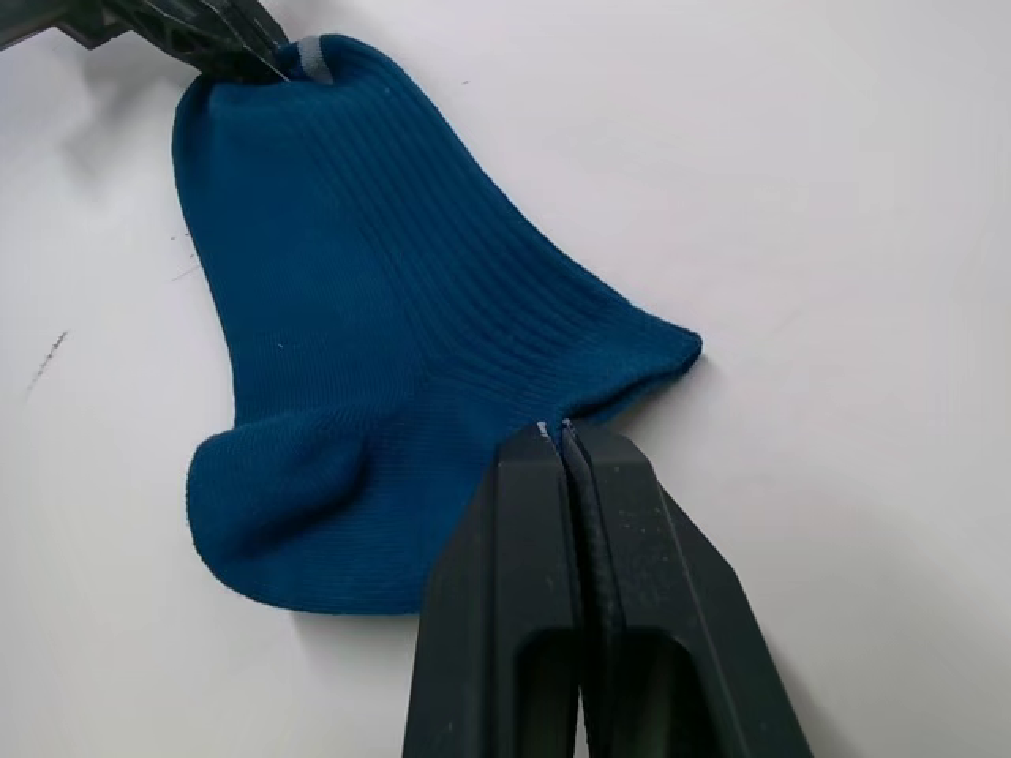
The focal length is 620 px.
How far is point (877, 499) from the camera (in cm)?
10.6
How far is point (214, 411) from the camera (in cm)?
14.2
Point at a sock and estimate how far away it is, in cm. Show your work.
Position in the image: (405, 324)
Endpoints: (188, 506), (485, 176)
Size in the image = sqrt((485 - 188)^2 + (506 - 176)^2) = 444 px
Actual size: about 9.9 cm
Depth = focal length * actual size / size in the image = 620 * 9.9 / 444 = 13.8 cm
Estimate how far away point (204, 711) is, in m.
0.11
